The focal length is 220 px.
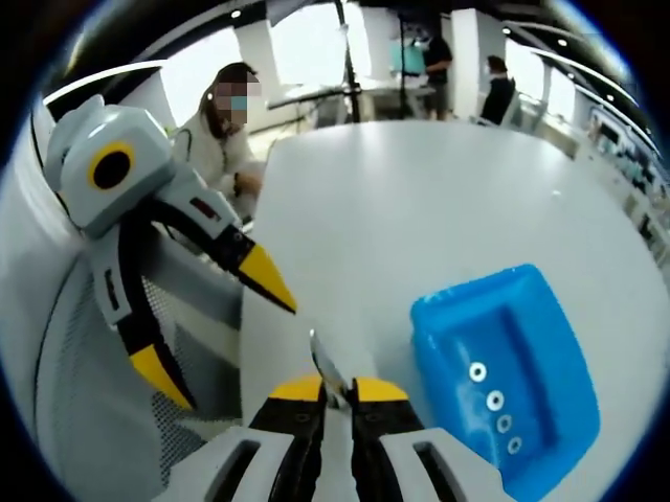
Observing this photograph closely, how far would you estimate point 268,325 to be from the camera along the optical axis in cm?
19.5

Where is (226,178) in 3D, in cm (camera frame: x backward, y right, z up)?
(-72.4, -42.7, 34.4)

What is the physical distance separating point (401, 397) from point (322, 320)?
0.121 meters

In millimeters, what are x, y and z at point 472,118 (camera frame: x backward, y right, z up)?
(-1144, 991, 1107)

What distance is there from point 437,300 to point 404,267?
0.088 metres

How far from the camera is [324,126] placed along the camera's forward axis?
6.006ft

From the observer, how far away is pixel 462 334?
16.3cm

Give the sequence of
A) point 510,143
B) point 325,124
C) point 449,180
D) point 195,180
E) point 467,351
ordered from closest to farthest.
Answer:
point 195,180
point 467,351
point 449,180
point 510,143
point 325,124

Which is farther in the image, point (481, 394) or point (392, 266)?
point (392, 266)

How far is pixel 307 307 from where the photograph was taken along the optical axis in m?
0.203

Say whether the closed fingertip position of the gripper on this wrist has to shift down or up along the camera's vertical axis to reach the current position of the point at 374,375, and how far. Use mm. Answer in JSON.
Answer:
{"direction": "down", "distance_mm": 22}

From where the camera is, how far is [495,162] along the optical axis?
36.2 centimetres

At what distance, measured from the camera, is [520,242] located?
0.220 metres

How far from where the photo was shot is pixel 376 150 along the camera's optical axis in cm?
41.1

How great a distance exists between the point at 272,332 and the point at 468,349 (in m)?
0.172

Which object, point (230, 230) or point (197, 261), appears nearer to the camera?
point (230, 230)

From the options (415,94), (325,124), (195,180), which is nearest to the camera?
(195,180)

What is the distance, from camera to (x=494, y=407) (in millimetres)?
117

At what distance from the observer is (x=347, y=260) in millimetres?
233

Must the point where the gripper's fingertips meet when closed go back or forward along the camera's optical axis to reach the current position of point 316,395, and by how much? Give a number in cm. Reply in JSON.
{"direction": "back", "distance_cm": 4.7}

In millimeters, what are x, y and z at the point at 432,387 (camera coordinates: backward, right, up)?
(-128, 65, -82)

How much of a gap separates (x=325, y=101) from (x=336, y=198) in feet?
6.603

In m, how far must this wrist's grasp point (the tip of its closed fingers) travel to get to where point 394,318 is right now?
0.078

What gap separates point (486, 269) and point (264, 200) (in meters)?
0.326

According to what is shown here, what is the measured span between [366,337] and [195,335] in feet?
0.525

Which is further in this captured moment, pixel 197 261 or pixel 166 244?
pixel 197 261

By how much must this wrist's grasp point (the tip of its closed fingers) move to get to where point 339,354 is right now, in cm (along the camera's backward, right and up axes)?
(-4.7, -0.3, -0.8)
